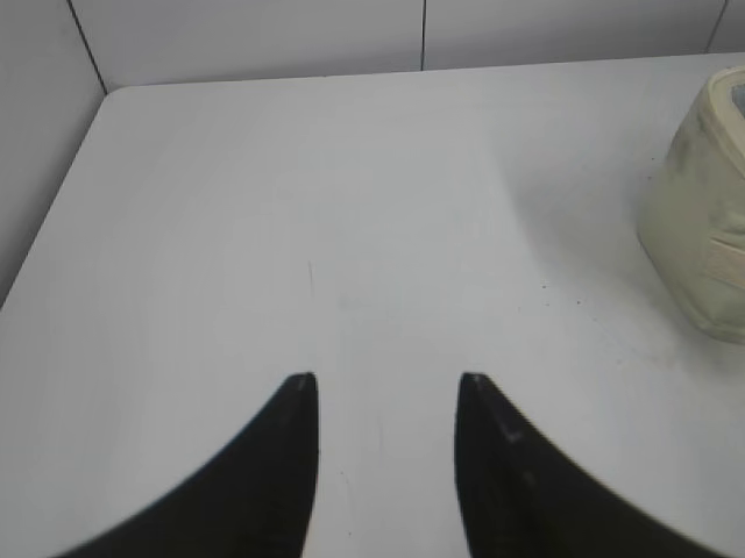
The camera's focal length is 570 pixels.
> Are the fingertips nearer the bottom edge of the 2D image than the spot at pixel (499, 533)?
no
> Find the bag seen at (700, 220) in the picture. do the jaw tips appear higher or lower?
lower
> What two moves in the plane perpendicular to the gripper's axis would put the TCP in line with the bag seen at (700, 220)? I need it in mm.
right: 211; down: 36
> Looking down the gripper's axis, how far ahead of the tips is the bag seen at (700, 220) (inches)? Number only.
10.5
